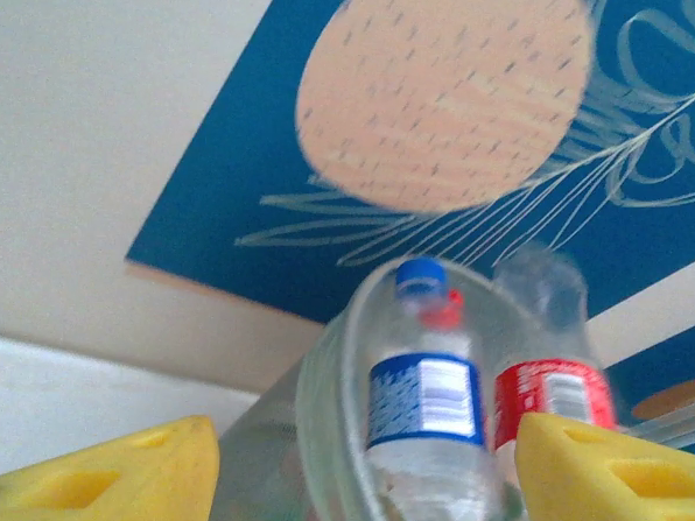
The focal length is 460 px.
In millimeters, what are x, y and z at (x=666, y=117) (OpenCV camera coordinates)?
(204, -92, 287)

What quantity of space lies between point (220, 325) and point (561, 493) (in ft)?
1.24

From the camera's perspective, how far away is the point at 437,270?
0.27 meters

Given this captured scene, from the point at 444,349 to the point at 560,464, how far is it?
15.6 cm

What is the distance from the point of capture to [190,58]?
23.8 cm

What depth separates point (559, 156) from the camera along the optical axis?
0.30 m

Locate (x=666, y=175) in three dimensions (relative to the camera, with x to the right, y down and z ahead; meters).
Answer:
(0.232, -0.062, 0.325)

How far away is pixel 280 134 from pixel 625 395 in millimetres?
617

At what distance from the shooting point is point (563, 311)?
0.28 m

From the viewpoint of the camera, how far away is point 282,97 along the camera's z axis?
10.17 inches

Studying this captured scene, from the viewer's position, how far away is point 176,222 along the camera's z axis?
32.1 centimetres

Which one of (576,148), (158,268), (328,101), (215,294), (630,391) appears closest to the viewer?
(328,101)

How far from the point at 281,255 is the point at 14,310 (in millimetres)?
224

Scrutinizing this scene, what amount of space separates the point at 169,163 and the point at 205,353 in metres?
0.23

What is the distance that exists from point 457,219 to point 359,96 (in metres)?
0.13

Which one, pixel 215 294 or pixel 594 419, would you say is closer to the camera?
pixel 594 419

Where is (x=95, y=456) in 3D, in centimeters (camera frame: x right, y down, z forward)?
(-4.1, 3.2, 7.4)

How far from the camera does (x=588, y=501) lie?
0.211ft

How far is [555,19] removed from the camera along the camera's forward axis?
0.774ft

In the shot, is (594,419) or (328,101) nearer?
(594,419)

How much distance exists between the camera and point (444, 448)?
0.632 ft

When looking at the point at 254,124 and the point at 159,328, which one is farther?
the point at 159,328

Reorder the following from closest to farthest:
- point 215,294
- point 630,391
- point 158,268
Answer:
point 158,268 < point 215,294 < point 630,391
